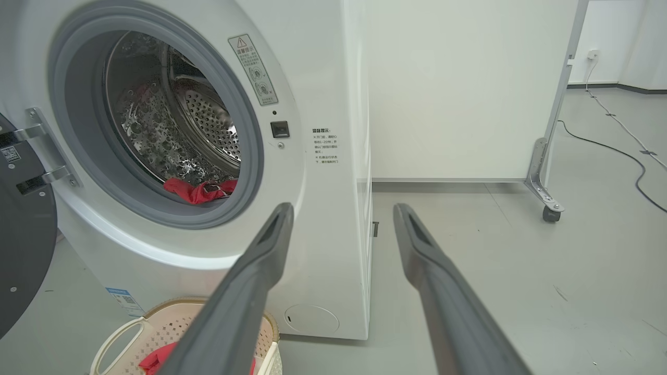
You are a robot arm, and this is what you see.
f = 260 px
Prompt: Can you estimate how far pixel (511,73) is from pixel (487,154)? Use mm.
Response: 250 mm

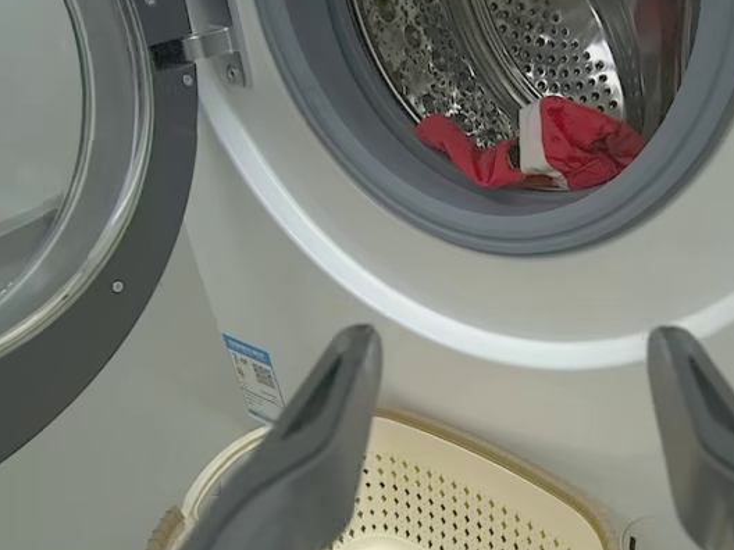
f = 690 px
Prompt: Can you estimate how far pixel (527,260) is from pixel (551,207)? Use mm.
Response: 39 mm

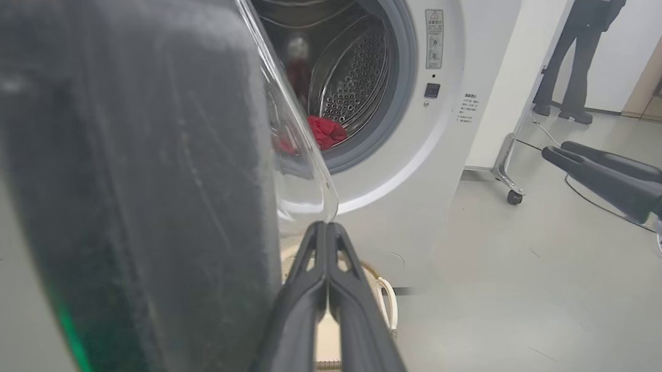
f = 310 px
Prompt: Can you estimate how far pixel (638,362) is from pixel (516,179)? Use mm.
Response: 818 mm

